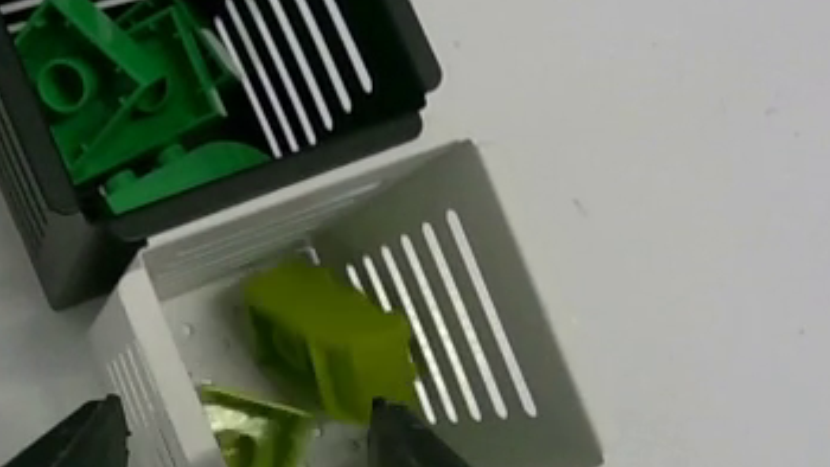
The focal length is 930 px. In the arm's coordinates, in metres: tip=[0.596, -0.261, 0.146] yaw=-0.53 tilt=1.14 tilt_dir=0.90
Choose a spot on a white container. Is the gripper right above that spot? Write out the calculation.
White container: pixel (411, 228)
Going straight down, the gripper lands at: (216, 436)
Offset right in the image ≈ 0.055 m
Offset up in the image ≈ 0.054 m
Image right, in the arm's axes = (cos(yaw), sin(yaw)) = (cos(-0.53), sin(-0.53)) = (0.863, -0.506)
Image up, in the arm's axes = (-sin(yaw), cos(yaw)) = (0.506, 0.863)
Move = offset right × image right + offset up × image up = 0.055 × (0.863, -0.506) + 0.054 × (0.506, 0.863) = (0.075, 0.019) m
Target = tip + move = (0.596, -0.261) + (0.075, 0.019) = (0.671, -0.242) m
Distance to move = √(0.075² + 0.019²) = 0.077 m
Lined up (within 0.02 m)? 0.077 ≥ 0.02, so no
